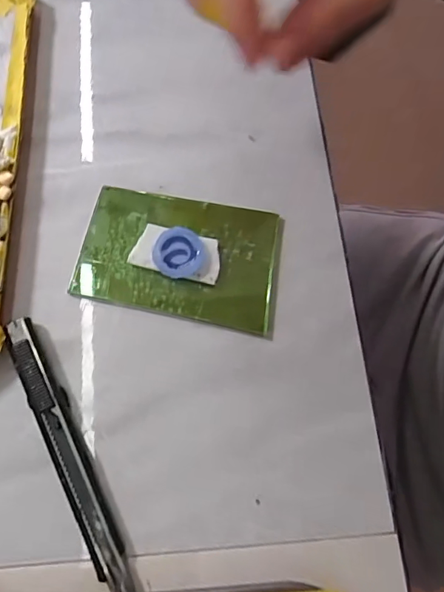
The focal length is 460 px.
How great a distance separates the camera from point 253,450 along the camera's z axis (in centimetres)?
23.8

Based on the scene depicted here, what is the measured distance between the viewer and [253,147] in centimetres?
27.2

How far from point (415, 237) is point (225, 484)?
0.32 meters

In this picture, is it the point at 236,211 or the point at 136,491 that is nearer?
the point at 136,491

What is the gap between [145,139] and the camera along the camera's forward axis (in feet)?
0.86

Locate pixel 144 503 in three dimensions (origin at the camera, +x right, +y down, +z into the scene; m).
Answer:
(-0.038, 0.097, 0.223)

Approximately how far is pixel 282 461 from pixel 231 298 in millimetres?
84

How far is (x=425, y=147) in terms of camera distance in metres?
1.17

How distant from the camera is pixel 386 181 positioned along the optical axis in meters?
1.23

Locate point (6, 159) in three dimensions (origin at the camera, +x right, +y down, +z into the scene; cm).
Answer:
(-11.8, -7.5, 23.5)

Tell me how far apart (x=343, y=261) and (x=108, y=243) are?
131 millimetres

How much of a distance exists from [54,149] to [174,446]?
0.18 metres

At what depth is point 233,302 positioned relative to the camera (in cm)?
24.6

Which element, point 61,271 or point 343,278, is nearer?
point 61,271

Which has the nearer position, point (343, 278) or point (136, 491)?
point (136, 491)

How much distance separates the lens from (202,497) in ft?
0.75

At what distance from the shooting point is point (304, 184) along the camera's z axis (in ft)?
0.87

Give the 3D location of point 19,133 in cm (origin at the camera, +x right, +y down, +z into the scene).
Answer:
(-11.4, -9.2, 24.2)

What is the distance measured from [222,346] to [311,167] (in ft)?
0.38

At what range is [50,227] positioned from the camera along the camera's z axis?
0.24 meters

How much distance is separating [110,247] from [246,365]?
0.10 meters
